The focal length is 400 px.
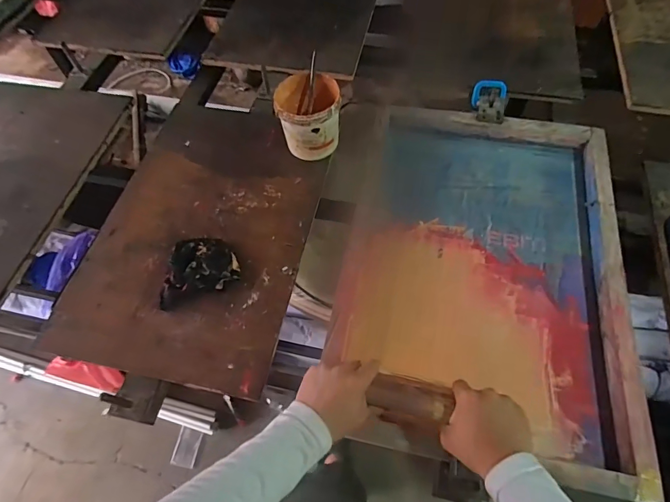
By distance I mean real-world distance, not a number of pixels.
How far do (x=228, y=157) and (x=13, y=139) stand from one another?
556mm

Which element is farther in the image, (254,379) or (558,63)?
(558,63)

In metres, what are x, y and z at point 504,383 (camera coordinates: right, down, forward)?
(0.267, 0.208, 0.624)

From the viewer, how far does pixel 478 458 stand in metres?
0.441

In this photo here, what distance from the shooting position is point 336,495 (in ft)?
3.954

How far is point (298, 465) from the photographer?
444mm

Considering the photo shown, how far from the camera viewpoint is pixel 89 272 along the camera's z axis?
727 millimetres

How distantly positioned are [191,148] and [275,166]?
20.0 centimetres

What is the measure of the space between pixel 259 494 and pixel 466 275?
47.0cm

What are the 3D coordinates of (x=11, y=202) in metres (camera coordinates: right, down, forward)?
(-0.673, -0.101, 0.824)

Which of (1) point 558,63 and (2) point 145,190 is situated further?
(1) point 558,63

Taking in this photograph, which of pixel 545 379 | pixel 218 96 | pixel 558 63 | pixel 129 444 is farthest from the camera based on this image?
pixel 218 96

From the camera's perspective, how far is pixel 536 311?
657mm

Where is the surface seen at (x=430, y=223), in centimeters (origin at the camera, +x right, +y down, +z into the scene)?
(18.0, -5.2, 74.9)

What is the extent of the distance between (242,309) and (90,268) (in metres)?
0.304

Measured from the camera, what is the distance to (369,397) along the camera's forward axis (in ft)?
1.653

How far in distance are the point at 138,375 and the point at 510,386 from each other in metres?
0.589

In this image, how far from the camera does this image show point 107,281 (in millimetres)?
724

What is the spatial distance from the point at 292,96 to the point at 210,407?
44.23 inches

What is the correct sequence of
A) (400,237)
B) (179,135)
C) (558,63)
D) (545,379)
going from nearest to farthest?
1. (545,379)
2. (400,237)
3. (179,135)
4. (558,63)

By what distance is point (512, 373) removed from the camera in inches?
24.54

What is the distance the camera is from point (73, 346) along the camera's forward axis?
67.0 centimetres

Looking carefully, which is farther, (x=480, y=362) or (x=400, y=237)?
(x=400, y=237)
